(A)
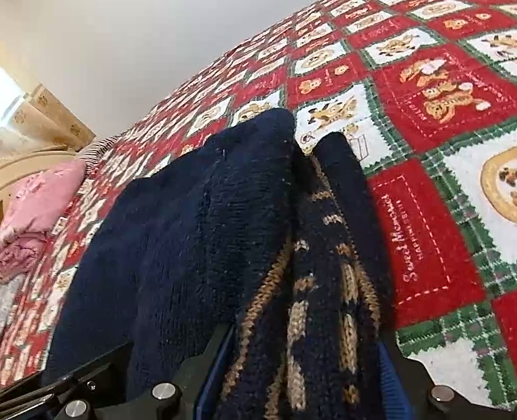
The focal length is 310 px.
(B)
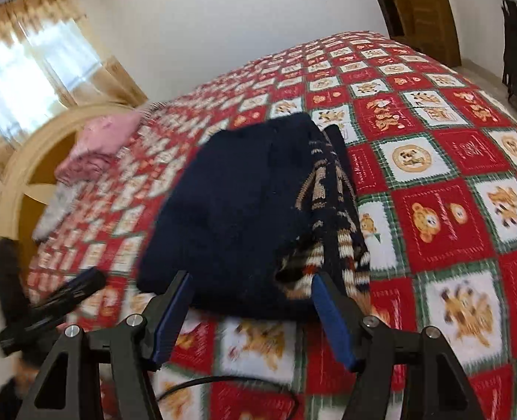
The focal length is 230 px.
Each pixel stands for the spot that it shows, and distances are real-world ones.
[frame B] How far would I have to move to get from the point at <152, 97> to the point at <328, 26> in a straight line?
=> Looks like 1881mm.
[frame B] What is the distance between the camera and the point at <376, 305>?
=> It's 163mm away.
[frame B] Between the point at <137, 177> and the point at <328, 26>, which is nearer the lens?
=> Pretty sure it's the point at <137, 177>.
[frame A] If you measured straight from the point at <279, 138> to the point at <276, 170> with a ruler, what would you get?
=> Close to 33mm.
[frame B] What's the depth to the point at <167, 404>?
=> The point at <167, 404> sits about 163mm away.
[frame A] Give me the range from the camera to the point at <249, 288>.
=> 113mm from the camera.
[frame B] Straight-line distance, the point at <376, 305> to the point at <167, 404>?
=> ~235mm
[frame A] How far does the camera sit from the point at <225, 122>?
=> Somewhere near 426mm.
